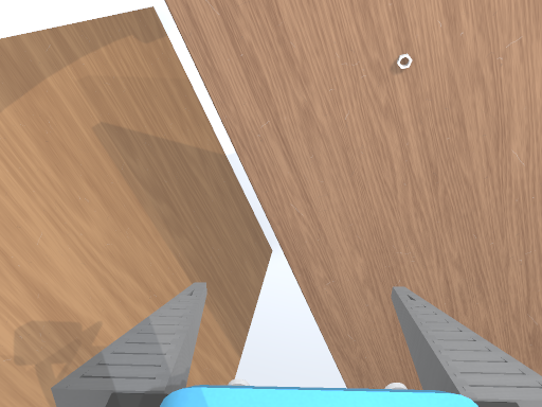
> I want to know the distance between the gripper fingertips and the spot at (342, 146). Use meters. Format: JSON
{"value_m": 0.223}
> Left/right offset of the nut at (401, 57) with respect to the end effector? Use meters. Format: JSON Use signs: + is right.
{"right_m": 0.087}
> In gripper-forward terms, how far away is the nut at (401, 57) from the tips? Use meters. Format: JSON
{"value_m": 0.193}
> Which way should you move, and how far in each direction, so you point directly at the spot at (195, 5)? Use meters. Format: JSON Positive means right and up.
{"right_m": -0.076, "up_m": 0.114}
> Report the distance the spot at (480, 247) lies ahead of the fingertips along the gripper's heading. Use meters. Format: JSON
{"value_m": 0.208}
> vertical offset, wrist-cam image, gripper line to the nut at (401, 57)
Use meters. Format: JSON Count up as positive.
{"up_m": 0.076}
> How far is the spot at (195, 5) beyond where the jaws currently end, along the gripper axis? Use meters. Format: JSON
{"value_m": 0.221}
